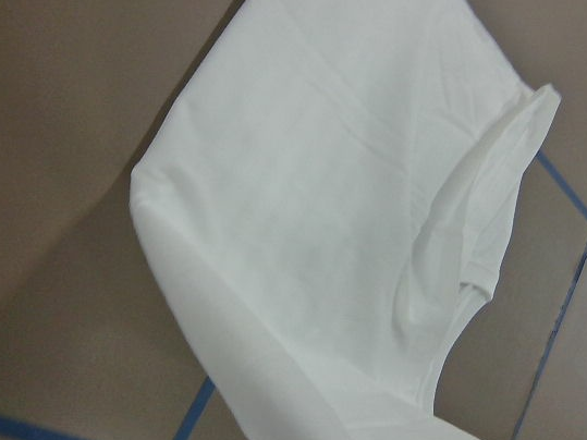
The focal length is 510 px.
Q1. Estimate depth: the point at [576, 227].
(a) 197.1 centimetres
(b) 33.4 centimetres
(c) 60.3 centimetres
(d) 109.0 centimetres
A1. (c) 60.3 centimetres

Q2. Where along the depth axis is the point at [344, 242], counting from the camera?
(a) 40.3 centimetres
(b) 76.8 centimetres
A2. (a) 40.3 centimetres

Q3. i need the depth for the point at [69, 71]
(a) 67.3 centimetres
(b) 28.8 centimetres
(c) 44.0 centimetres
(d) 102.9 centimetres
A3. (b) 28.8 centimetres

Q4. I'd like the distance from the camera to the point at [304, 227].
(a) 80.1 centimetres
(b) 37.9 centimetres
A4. (b) 37.9 centimetres

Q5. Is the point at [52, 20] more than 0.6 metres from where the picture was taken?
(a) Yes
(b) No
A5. (b) No

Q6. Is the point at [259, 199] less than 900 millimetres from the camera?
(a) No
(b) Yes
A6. (b) Yes

